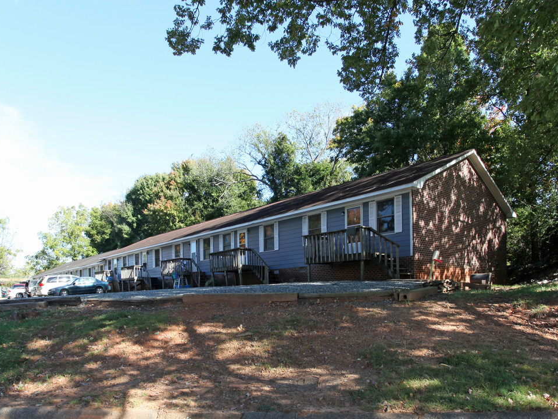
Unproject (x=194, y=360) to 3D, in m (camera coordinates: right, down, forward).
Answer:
(-1.25, 2.23, 6.52)

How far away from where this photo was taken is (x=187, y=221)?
138ft

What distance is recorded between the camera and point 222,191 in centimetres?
4203

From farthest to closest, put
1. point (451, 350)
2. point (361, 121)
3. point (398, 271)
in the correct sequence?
1. point (361, 121)
2. point (398, 271)
3. point (451, 350)

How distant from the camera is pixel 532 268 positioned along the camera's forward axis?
19.7 meters

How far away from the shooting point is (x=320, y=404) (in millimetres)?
4982

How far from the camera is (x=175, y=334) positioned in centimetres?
753

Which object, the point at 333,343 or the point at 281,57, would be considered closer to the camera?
the point at 333,343

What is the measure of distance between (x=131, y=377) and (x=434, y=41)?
11.0 m

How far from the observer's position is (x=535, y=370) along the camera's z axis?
18.2 ft

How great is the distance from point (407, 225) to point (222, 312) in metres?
8.29

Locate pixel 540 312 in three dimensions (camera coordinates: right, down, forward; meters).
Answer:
(5.01, 1.98, 8.57)

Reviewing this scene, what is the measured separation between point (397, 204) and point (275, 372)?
34.0 ft

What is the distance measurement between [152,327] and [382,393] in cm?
436

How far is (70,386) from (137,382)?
90cm

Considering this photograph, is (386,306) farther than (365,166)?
No

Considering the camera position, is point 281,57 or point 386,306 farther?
point 281,57

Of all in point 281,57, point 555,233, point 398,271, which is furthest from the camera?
point 555,233

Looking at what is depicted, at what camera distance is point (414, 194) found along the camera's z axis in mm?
14869

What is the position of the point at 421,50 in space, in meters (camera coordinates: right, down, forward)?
(3.90, -4.34, 12.15)

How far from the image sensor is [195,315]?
8.53 meters

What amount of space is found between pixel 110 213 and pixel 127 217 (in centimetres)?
773

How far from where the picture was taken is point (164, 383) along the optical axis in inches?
228
